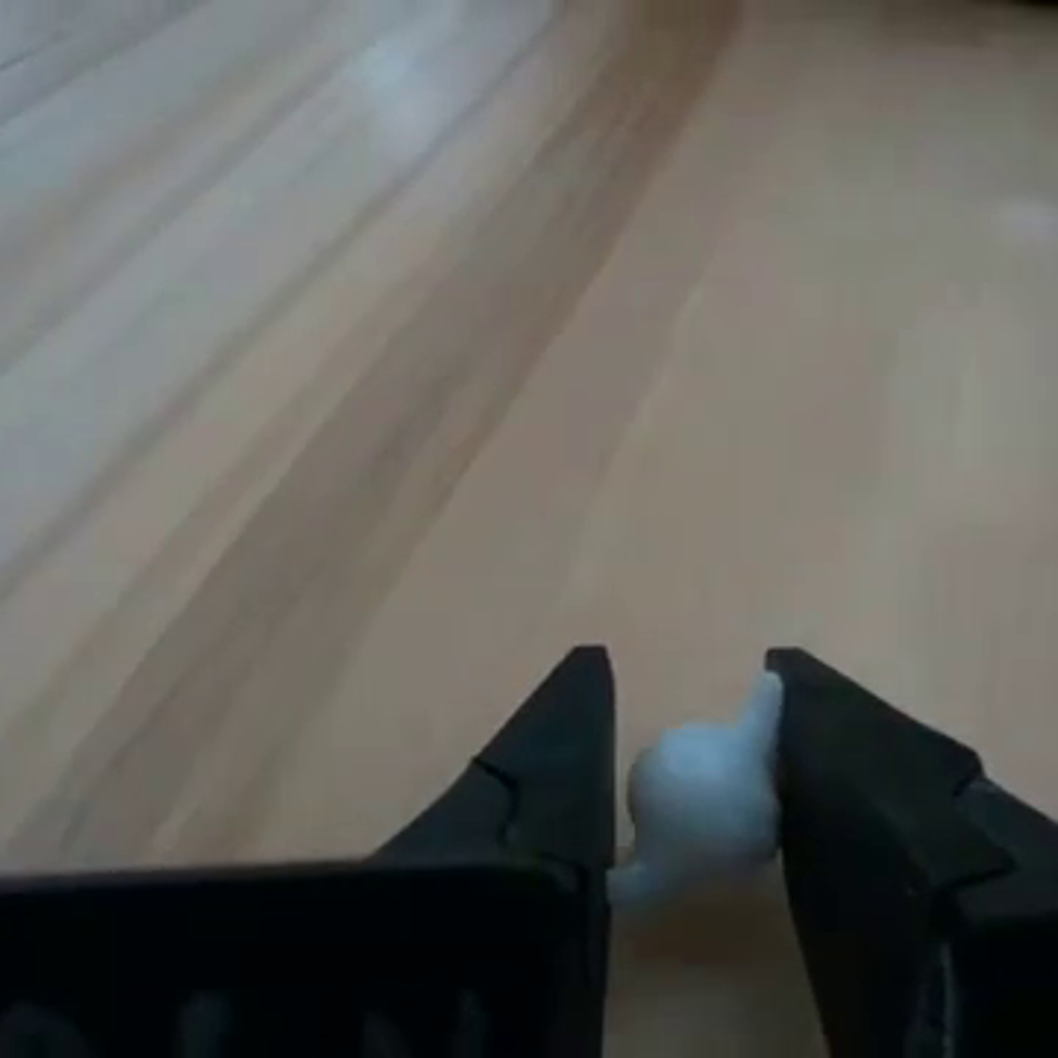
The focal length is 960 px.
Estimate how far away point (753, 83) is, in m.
0.223
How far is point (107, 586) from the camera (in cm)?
12.5
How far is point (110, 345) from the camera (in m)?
0.155
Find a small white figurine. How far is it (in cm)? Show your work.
Pixel: (703, 792)
Edges: (628, 786), (775, 792)
Size in pixels = √((775 − 628)² + (792 − 786)²) = 147 px
Physical size ≈ 1.5 cm
Distance from the camera = focal length × physical size ÷ size in pixels = 960 × 1.5 ÷ 147 = 9.8 cm
